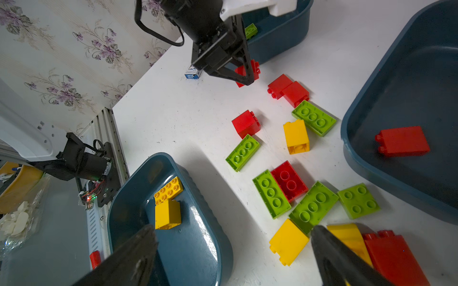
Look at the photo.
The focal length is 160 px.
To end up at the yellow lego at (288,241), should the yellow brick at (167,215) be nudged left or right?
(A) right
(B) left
A
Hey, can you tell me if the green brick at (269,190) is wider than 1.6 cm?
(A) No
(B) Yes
B
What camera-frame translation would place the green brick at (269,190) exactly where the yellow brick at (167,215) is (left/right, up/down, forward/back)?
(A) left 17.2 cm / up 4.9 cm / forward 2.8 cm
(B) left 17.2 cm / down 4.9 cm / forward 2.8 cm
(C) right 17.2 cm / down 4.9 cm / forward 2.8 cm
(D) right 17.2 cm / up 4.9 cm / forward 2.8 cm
B
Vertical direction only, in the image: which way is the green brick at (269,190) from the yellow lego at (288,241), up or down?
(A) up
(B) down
A
